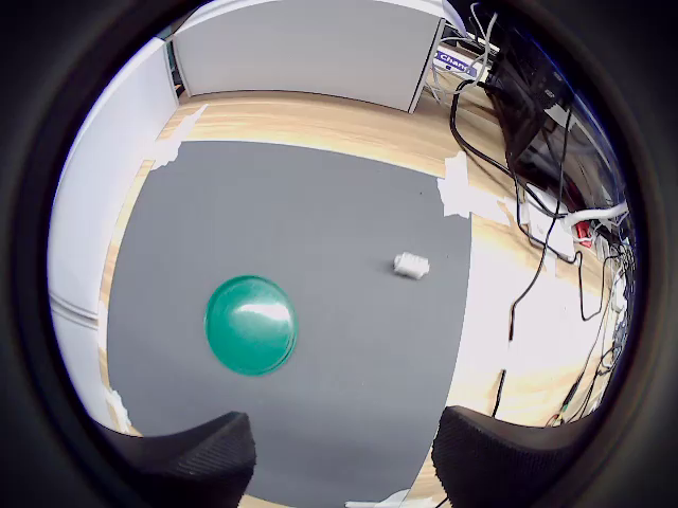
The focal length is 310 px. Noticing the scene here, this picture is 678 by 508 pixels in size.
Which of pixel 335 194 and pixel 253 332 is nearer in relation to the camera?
pixel 253 332

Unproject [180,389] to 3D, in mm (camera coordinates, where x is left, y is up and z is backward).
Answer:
(158, -126, -218)

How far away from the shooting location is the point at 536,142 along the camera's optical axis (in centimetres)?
23.8

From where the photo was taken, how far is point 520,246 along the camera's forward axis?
283mm

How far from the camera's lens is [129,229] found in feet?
0.851

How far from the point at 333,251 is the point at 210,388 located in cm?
17.5

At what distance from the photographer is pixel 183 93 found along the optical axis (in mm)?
327

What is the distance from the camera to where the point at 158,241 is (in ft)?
0.847

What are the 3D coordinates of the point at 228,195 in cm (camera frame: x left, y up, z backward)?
(11.5, 6.8, -27.6)

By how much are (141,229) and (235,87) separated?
0.230 metres

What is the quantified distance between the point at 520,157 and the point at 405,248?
20.9 cm

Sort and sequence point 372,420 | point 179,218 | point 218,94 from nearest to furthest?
point 372,420 → point 179,218 → point 218,94

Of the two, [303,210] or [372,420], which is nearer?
[372,420]

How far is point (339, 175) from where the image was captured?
289 millimetres

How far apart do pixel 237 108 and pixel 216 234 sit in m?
0.183

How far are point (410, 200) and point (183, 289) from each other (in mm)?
238

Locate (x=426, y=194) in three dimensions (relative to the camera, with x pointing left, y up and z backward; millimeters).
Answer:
(-85, 70, -290)

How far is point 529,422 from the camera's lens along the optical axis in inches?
8.69

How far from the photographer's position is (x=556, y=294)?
269 millimetres

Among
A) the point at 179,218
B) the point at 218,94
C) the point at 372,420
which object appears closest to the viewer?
the point at 372,420

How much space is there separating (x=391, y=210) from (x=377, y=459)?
0.806 feet

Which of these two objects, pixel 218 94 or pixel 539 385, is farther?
pixel 218 94

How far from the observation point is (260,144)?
29.6 cm
